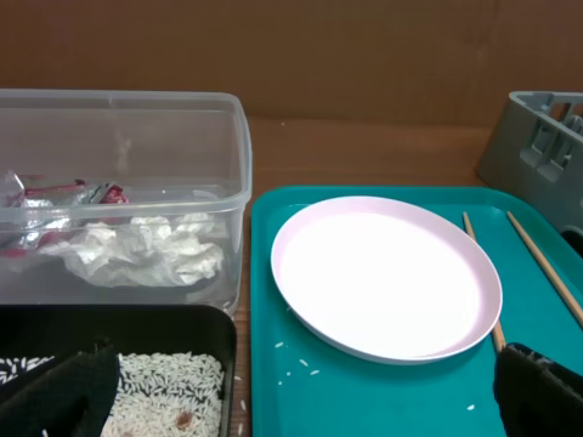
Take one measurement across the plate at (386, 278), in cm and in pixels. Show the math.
Real span ≈ 18.3 cm
Opposite edges: (270, 255), (500, 306)
Apparent span = √((500 − 270)² + (306 − 255)²) = 236 px
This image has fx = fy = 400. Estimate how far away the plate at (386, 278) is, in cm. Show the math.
Distance = focal length × real span ÷ apparent span = 400 × 18.3 ÷ 236 = 31.0 cm
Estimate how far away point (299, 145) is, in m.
0.53
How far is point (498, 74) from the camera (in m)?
0.59
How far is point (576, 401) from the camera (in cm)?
6.8
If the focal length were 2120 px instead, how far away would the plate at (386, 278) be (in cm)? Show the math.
Distance = focal length × real span ÷ apparent span = 2120 × 18.3 ÷ 236 = 164.4 cm
